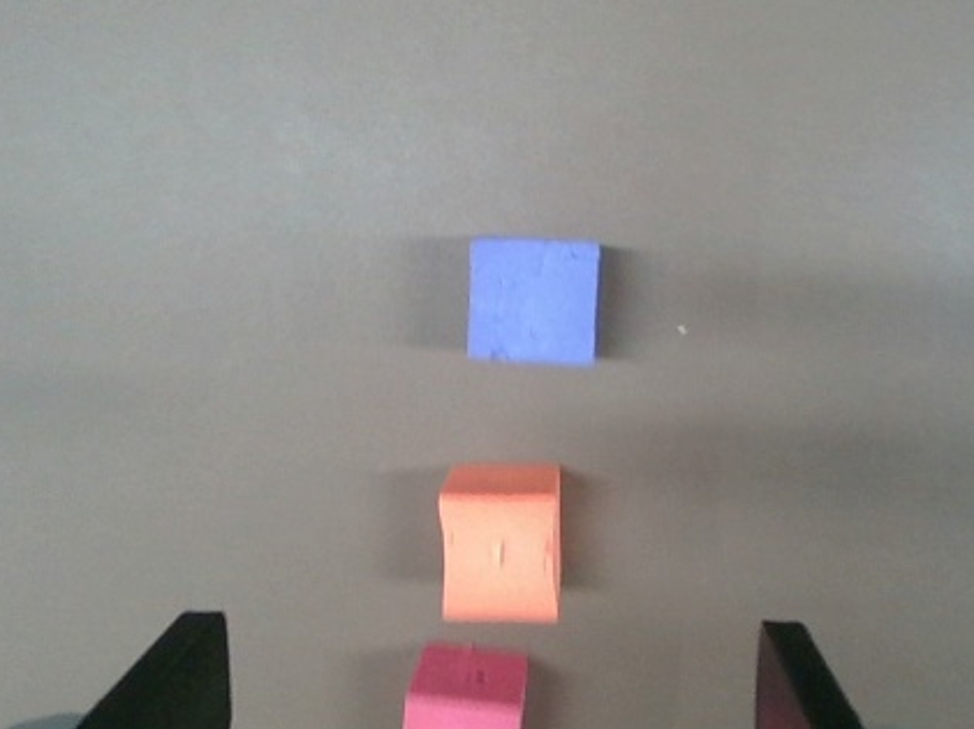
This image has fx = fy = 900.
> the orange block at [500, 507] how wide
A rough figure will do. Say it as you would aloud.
fifty-seven millimetres
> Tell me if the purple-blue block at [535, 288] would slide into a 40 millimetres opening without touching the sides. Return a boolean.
false
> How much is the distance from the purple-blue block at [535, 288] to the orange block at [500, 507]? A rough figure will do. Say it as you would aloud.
one hundred thirteen millimetres
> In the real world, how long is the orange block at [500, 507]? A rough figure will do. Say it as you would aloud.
eighty-one millimetres
